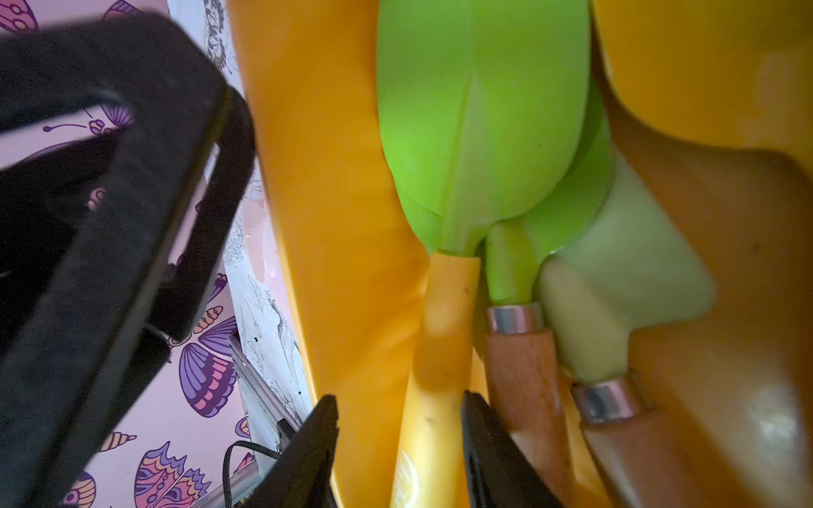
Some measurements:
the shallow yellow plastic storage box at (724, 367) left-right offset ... right: 0.082 meters
